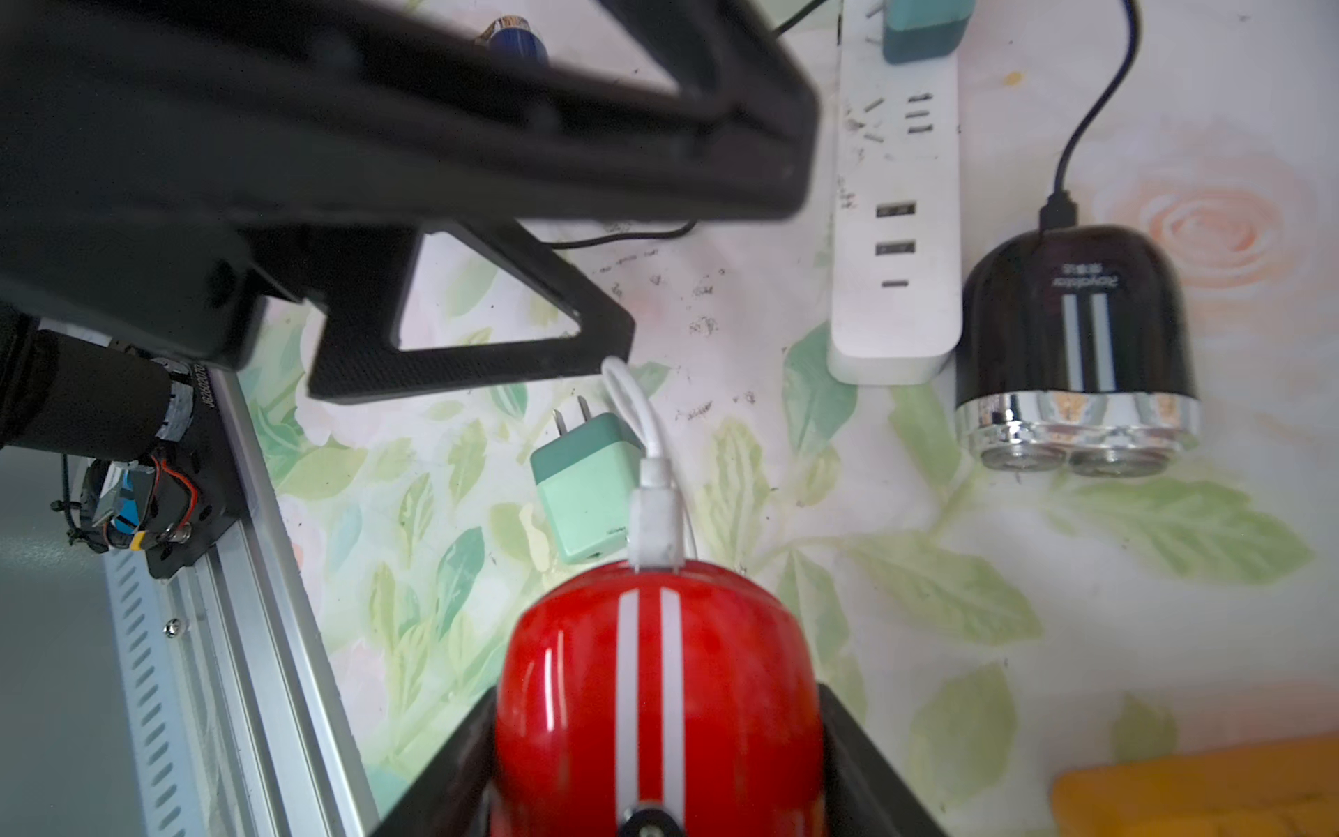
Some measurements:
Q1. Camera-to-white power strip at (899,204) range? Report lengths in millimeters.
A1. about 167 millimeters

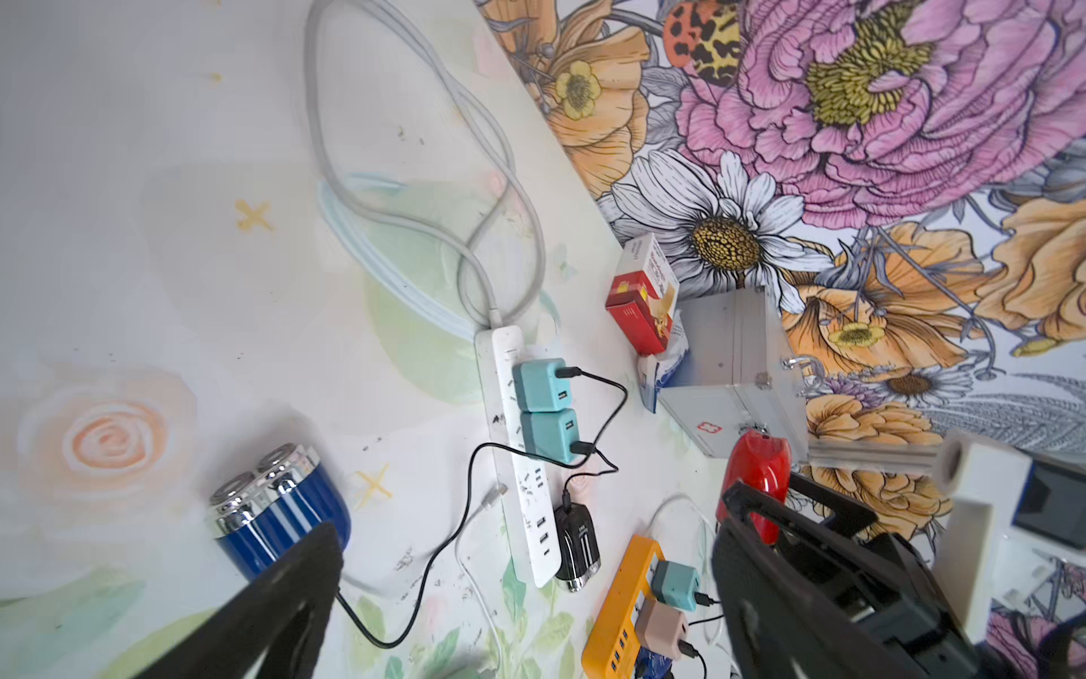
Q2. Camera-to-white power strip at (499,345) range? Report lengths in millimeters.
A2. about 345 millimeters

